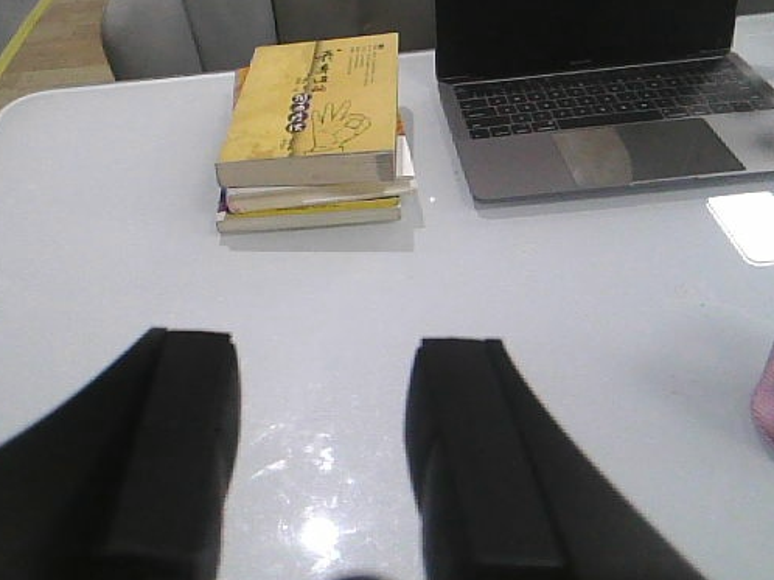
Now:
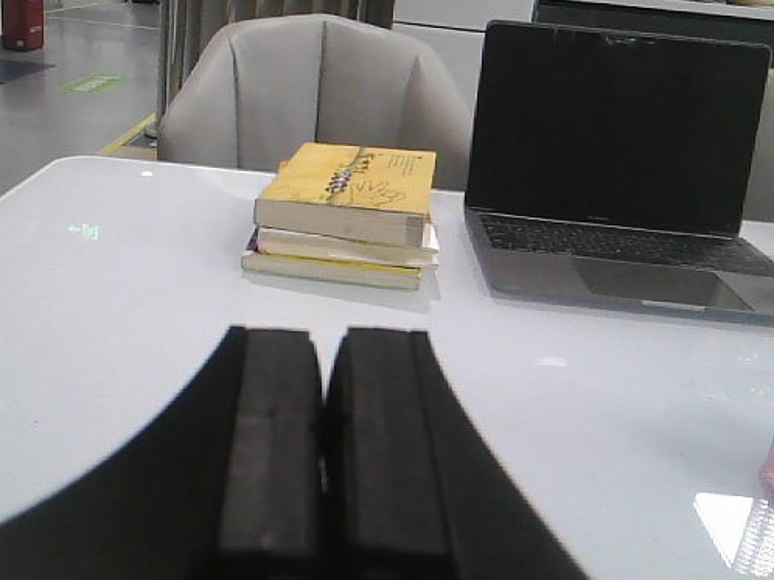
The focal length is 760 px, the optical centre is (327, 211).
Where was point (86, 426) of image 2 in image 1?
hidden
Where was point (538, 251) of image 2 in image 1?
[519, 130]
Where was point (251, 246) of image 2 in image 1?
[222, 206]
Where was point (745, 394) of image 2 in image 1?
[736, 290]
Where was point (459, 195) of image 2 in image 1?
[429, 55]
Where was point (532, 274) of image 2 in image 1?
[514, 169]
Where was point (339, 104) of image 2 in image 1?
out of view
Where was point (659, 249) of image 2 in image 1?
[647, 94]
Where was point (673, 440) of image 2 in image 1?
[664, 374]
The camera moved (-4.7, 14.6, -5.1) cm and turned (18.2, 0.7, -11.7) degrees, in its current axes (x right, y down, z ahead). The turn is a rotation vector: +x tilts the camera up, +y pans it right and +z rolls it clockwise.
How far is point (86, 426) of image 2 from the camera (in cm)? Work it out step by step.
Same point in image 1: hidden, so can't triangulate
Depth: about 43.3 cm
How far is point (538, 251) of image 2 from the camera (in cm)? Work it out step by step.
Same point in image 1: (519, 130)
Lens distortion: small
Corrected for the turn = (519, 130) rotated by (-18.2, -0.7, 11.7) degrees = (501, 414)
Parallax in y = 414 - 251 = 163 px
Pixels from centre = 414 - 211 = 203 px
Depth = (focal length * move down - pixels from centre * move ahead) / parallax = (760 * 14.6 - 203 * (-5.1)) / 163 = (11096 - (-1035.3)) / 163 = 12131.3 / 163 = 74.4 cm
